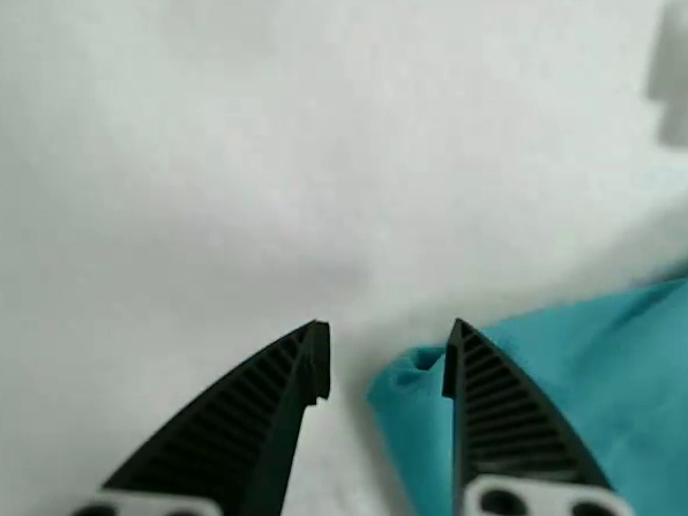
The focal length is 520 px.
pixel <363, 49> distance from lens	0.148 meters
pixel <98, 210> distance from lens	0.161 meters
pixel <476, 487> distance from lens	0.076 meters
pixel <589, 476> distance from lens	0.080 meters
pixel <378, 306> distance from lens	0.162 meters
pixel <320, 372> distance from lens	0.128 meters
